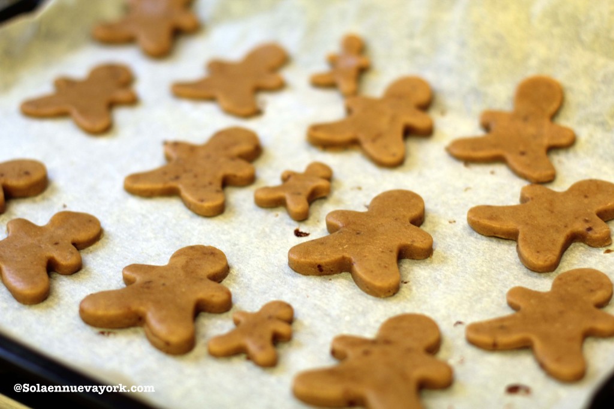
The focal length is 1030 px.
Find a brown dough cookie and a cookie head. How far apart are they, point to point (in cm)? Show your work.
Brown dough cookie: at (379, 367), depth ≈ 41.8 cm
Cookie head: at (409, 331), depth ≈ 43.7 cm
Gap in the image plane ≈ 1.9 cm
Depth gap = 43.7 - 41.8 = 1.9 cm
Total distance = √(gap in the image plane² + depth gap²) = √(1.9² + 1.9²) = 2.7 cm
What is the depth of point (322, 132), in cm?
56.8
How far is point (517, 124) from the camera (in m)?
0.564
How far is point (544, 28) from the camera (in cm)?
57.6
